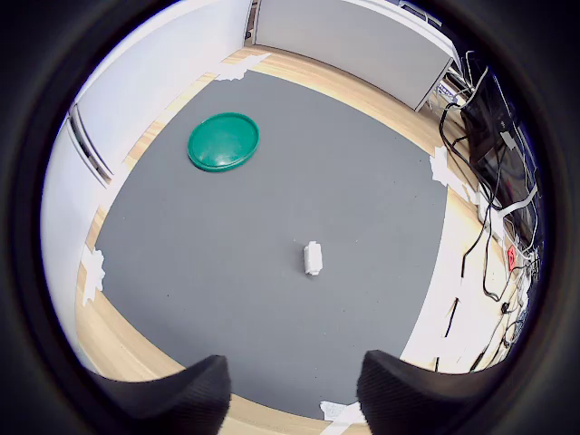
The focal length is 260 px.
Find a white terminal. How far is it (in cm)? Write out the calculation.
Pixel: (313, 249)
Opposite edges: (312, 241), (314, 274)
Span in the image = √((314 − 312)² + (274 − 241)²) = 33 px
Actual span ≈ 3.0 cm
Distance from the camera = focal length × actual span ÷ span in the image = 260 × 3.0 ÷ 33 = 23.6 cm
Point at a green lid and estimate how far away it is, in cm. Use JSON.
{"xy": [224, 140], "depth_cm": 27.4}
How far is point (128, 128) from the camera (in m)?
0.227
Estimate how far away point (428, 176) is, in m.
0.302
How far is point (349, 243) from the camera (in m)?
0.257
